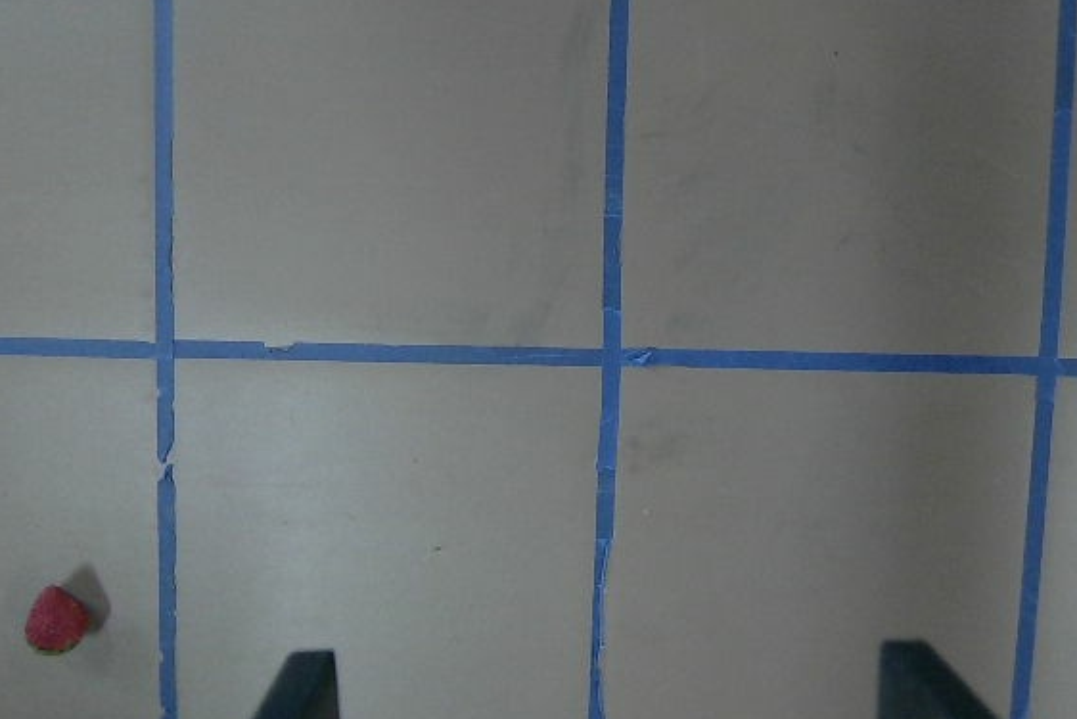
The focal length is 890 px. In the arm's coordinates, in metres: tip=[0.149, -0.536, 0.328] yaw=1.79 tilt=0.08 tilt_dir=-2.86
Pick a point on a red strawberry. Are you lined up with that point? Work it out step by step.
Red strawberry: pixel (58, 622)
Spot straight below the gripper: (568, 440)
Error right in the image ≈ -0.273 m
Error up in the image ≈ -0.089 m
Image right, in the arm's axes = (cos(yaw), sin(yaw)) = (cos(1.79), sin(1.79)) = (-0.217, 0.976)
Image up, in the arm's axes = (-sin(yaw), cos(yaw)) = (-0.976, -0.217)
Move = error right × image right + error up × image up = -0.273 × (-0.217, 0.976) + (-0.089) × (-0.976, -0.217) = (0.146, -0.247) m
Target = tip + move = (0.149, -0.536) + (0.146, -0.247) = (0.295, -0.783) m
Distance to move = √(0.146² + (-0.247)²) = 0.287 m
Lined up (within 0.02 m)? 0.287 ≥ 0.02, so no
